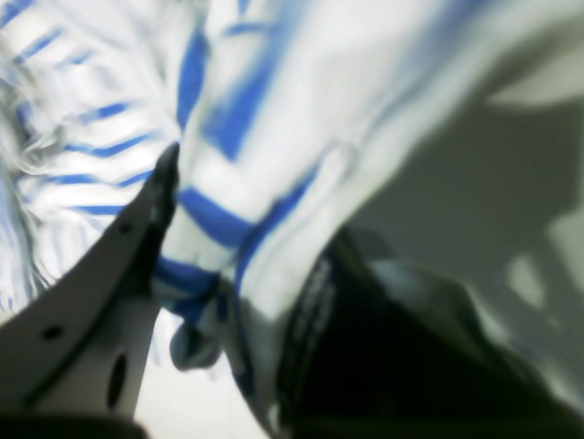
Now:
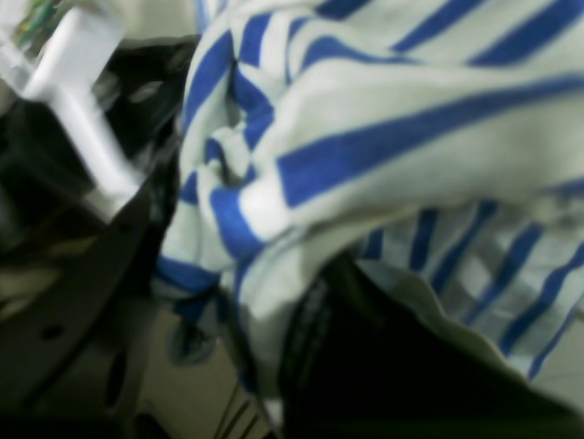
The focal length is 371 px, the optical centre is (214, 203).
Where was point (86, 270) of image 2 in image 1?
on the gripper
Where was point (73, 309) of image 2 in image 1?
on the gripper
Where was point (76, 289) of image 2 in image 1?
on the gripper
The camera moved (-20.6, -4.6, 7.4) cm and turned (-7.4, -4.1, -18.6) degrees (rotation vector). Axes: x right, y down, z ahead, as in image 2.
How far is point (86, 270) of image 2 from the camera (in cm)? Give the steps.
In image 1: it moves with the camera, so can't triangulate
Estimated depth ≈ 7.2 cm
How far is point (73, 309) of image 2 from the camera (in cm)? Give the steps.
In image 1: it moves with the camera, so can't triangulate
Estimated depth ≈ 6.2 cm
